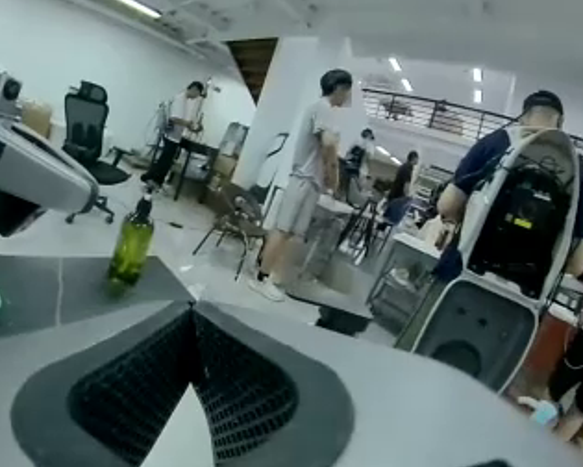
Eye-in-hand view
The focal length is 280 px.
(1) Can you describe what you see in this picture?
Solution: Several people are standing around a bright, busy workshop with tables, chairs and equipment, while a green bottle stands on a dark surface in the foreground near my gripper.
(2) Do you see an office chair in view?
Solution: Yes, on the left.
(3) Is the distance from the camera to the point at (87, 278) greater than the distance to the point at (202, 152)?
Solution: no
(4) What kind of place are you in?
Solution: I'm in a large indoor workshop or lab with white walls and a shiny, pale floor.
